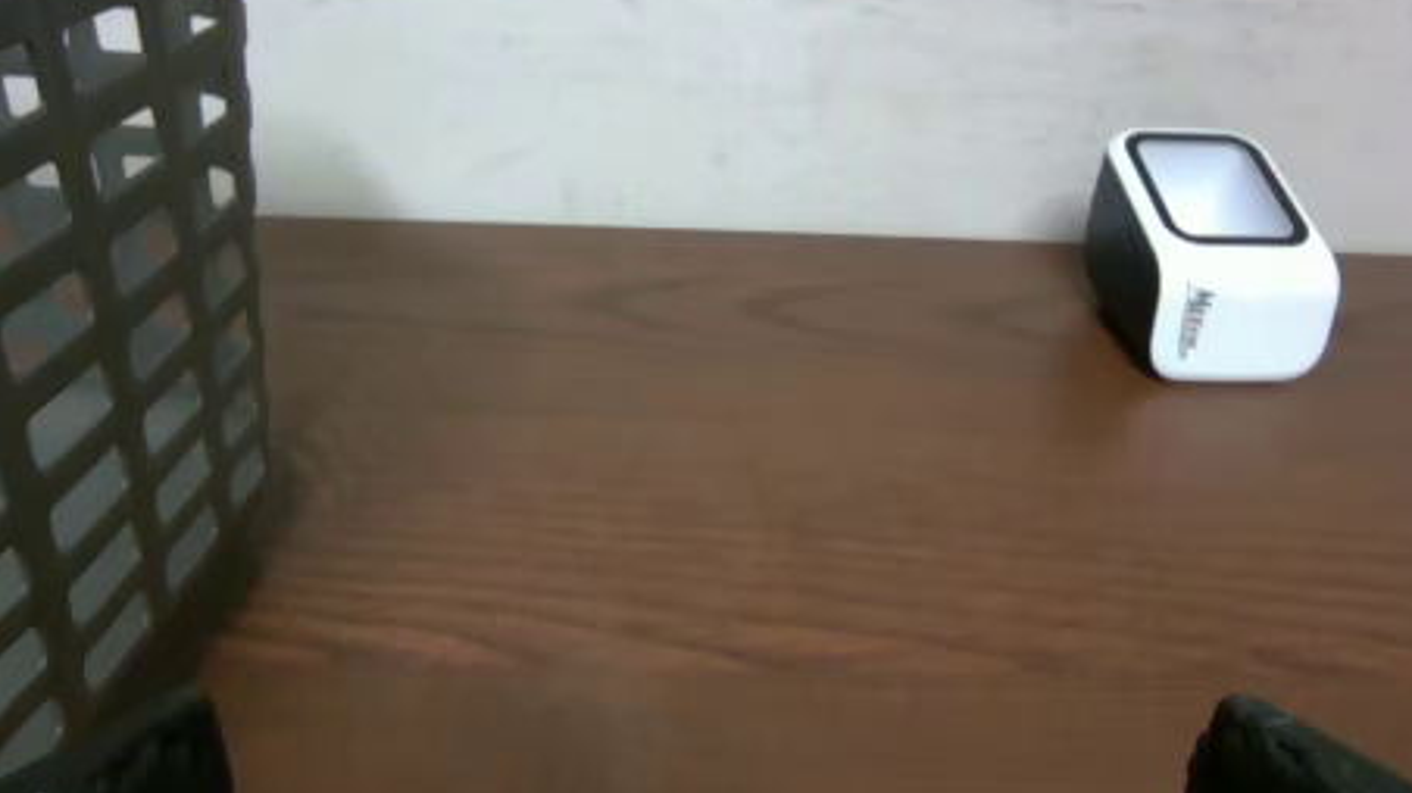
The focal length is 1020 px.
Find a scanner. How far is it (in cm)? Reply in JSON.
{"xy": [1210, 251], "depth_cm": 44.4}
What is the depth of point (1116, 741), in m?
0.304
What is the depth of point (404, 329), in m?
0.499
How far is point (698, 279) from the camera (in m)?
0.557
